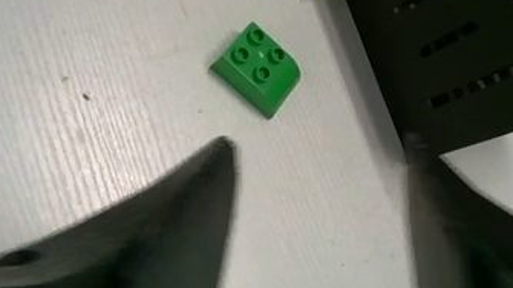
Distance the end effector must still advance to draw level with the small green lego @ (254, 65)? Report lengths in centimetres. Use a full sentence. To be level with the small green lego @ (254, 65), the gripper must still advance 14.5 centimetres.
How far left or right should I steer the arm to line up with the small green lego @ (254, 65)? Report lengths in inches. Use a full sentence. The TCP must translate sideways to align with the small green lego @ (254, 65), by 1.8 inches to the left.
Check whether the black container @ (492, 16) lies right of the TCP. yes
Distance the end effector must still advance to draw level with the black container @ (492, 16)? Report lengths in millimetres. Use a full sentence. Along where the gripper points, the separation between its tips and the black container @ (492, 16) is 153 millimetres.
